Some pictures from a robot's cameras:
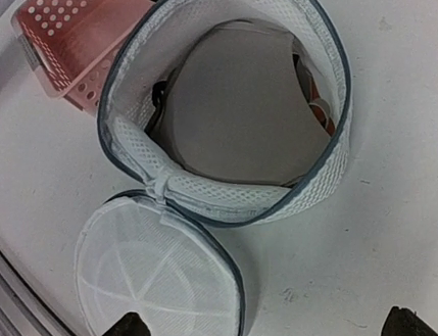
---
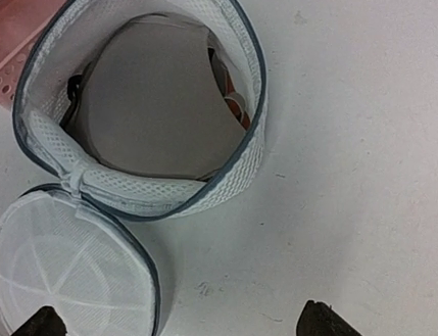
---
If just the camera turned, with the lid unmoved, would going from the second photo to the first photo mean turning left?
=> yes
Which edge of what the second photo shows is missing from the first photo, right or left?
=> right
